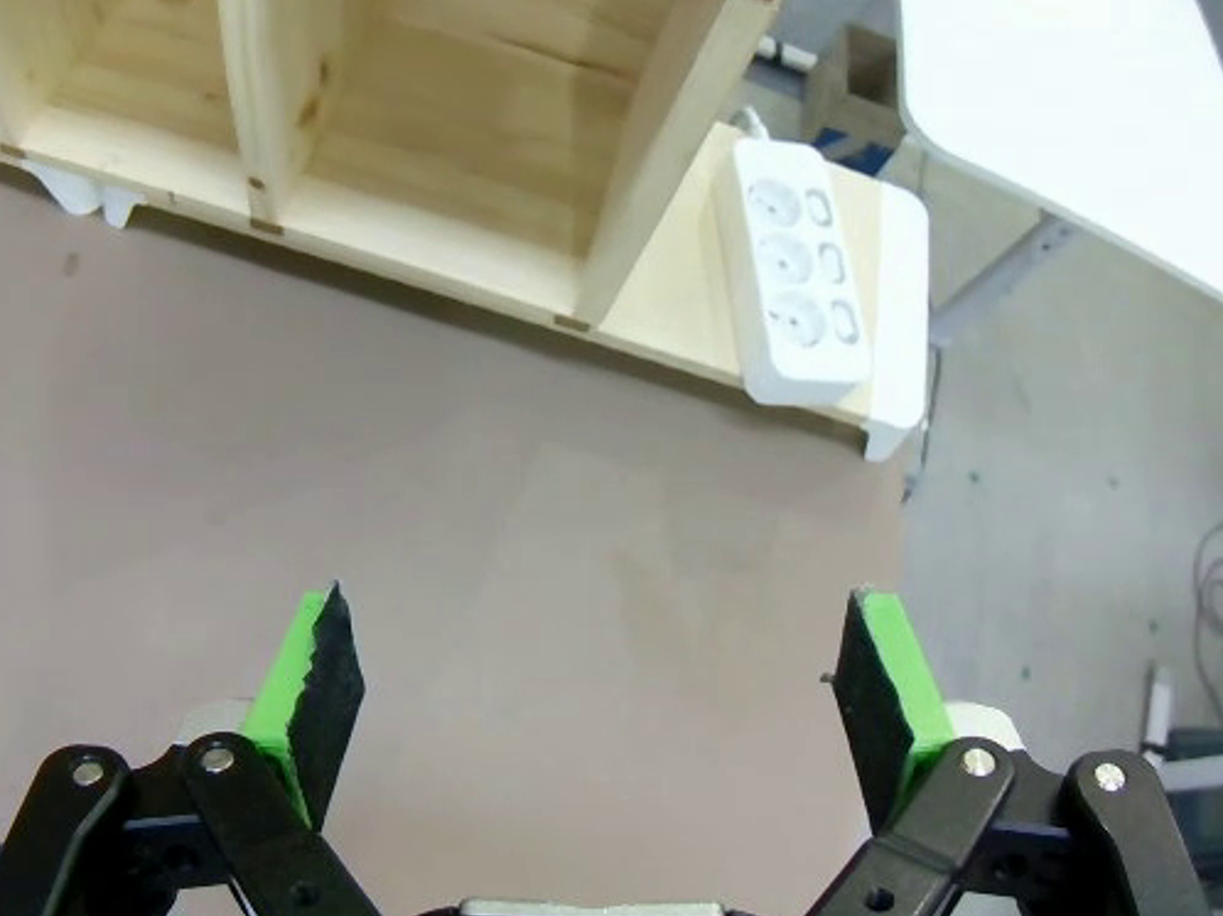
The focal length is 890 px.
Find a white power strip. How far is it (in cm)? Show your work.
Pixel: (794, 259)
Endpoints: (729, 279), (849, 262)
Span in pixels = sqrt((849 - 729)^2 + (279 - 262)^2) = 121 px
Real span ≈ 7.9 cm
Distance = focal length * real span / span in pixels = 890 * 7.9 / 121 = 58.1 cm
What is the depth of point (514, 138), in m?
0.56
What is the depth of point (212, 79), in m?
0.53
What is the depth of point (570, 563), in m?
0.53
